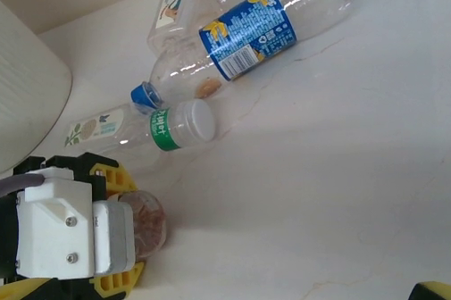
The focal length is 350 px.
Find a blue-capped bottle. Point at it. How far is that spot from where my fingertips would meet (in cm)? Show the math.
Where the fingertips would meet: at (234, 296), depth ~ 9.4 cm
Blue-capped bottle: at (307, 1), depth ~ 31.3 cm
Forward = object depth - fingertip depth = 31.3 - 9.4 = 21.9 cm
Right of the fingertips ~ 6.9 cm
Down from the fingertips ~ -18.6 cm
Distance = sqrt(forward**2 + right**2 + down**2) = sqrt(21.9**2 + 6.9**2 + (-18.6)**2) = 29.5 cm
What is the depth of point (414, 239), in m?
0.22
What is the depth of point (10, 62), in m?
0.44
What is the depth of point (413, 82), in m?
0.27
